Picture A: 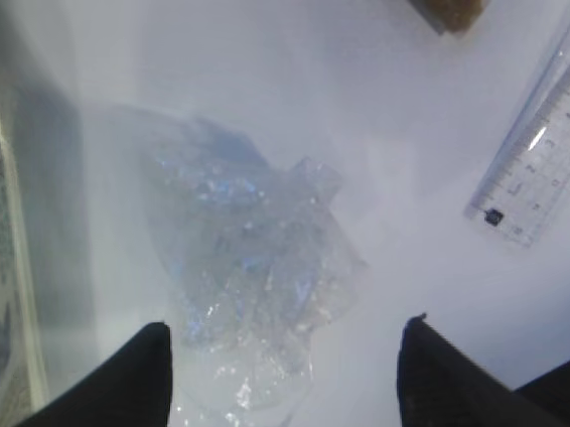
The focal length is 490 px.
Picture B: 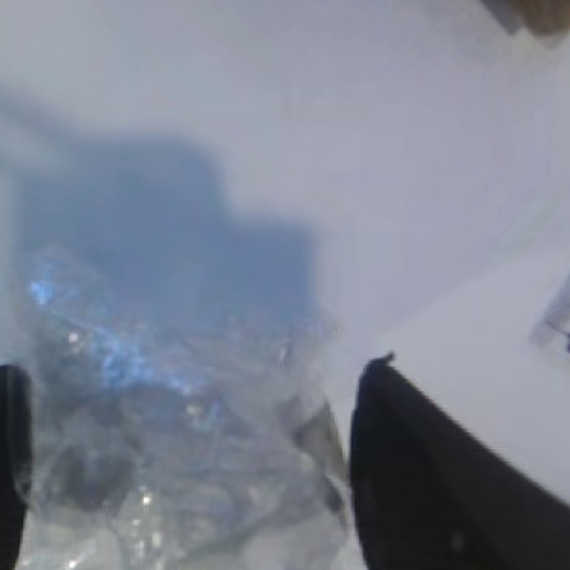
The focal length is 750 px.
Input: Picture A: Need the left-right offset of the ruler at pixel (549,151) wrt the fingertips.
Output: Right 9.0 centimeters.
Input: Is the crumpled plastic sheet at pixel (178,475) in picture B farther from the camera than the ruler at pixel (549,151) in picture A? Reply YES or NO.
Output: NO.
